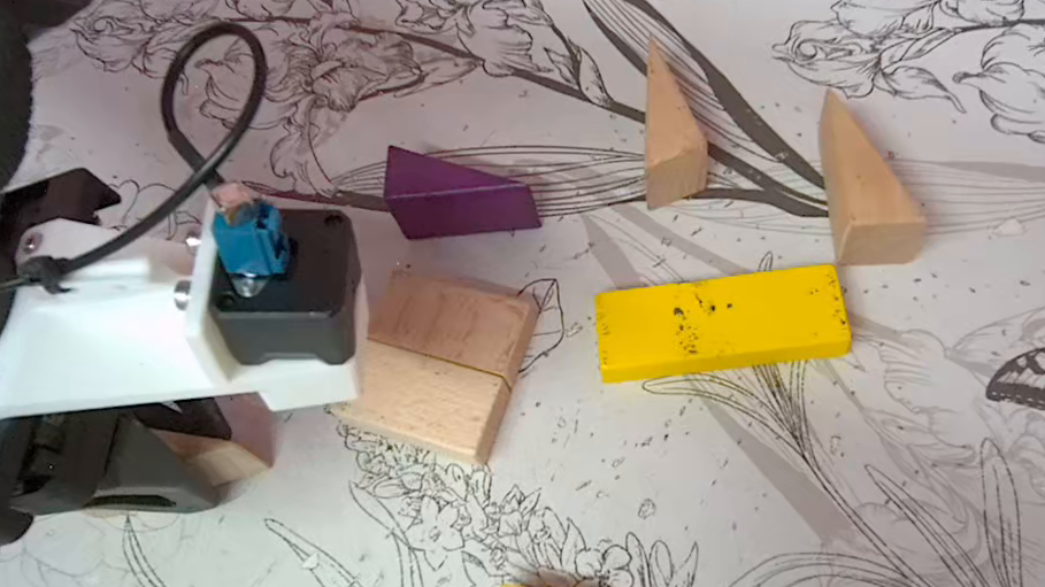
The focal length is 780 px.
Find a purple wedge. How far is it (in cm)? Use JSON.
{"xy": [452, 197], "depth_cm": 30.4}
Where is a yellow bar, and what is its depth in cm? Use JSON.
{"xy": [719, 323], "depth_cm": 28.3}
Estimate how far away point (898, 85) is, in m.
0.34
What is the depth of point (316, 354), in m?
0.20
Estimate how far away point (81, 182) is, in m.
0.23
